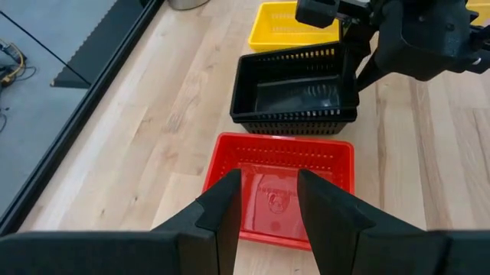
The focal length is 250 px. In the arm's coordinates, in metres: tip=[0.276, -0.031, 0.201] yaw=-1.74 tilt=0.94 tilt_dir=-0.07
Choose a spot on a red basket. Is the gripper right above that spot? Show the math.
Red basket: pixel (279, 187)
Spot straight below the gripper: (280, 248)
Error right in the image ≈ 0.004 m
Error up in the image ≈ 0.079 m
Image right, in the arm's axes = (cos(yaw), sin(yaw)) = (cos(-1.74), sin(-1.74)) = (-0.168, -0.986)
Image up, in the arm's axes = (-sin(yaw), cos(yaw)) = (0.986, -0.168)
Move = error right × image right + error up × image up = 0.004 × (-0.168, -0.986) + 0.079 × (0.986, -0.168) = (0.077, -0.017) m
New position = tip + move = (0.276, -0.031) + (0.077, -0.017) = (0.353, -0.048) m
Distance to move = √(0.077² + (-0.017)²) = 0.079 m
Lined up (within 0.02 m)? 0.079 ≥ 0.02, so no
